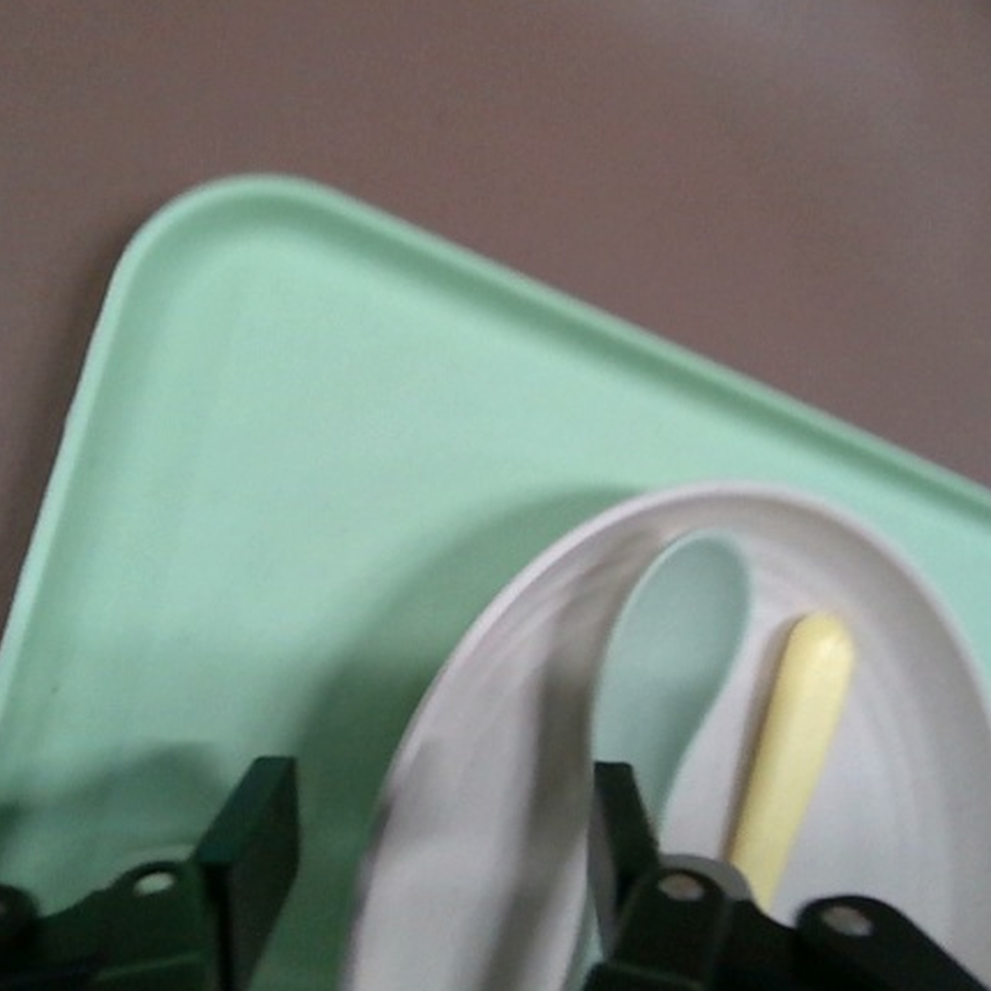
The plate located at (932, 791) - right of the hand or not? yep
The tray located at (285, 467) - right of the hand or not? nope
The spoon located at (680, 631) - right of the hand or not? yep
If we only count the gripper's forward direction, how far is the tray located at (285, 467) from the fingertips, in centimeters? 2.2 cm
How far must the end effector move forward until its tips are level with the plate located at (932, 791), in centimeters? 8.4 cm
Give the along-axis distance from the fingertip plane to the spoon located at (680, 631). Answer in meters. 0.050 m
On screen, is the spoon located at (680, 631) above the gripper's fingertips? yep
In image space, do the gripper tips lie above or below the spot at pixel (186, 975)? above
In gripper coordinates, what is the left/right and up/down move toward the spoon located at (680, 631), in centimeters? right 5.3 cm, then up 2.7 cm
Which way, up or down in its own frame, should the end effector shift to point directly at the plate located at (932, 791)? down
